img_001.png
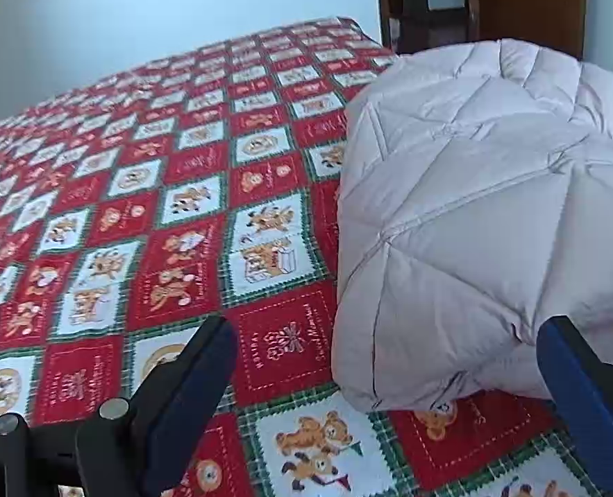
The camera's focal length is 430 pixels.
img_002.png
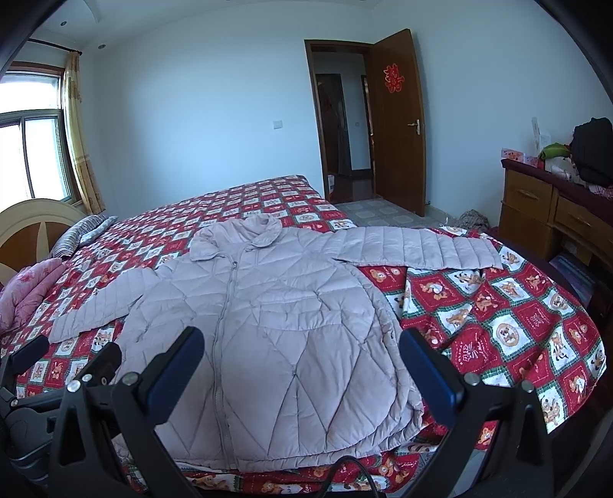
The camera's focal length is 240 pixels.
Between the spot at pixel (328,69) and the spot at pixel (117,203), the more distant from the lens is the spot at pixel (328,69).
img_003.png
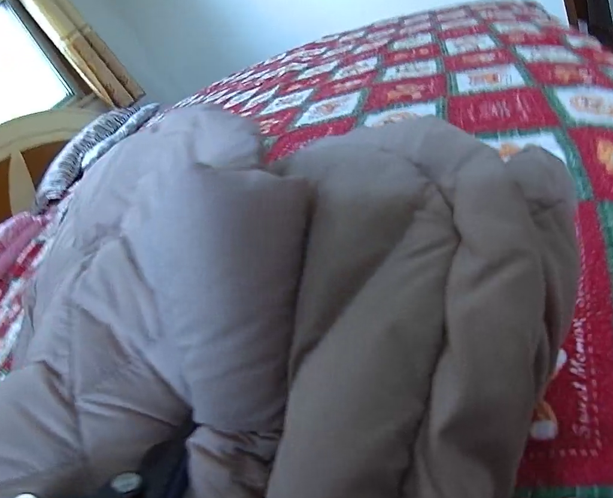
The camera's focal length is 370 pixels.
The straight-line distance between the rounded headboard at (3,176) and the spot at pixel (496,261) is 1.807 meters.
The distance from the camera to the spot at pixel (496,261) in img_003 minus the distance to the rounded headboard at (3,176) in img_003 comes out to -1.122 meters.
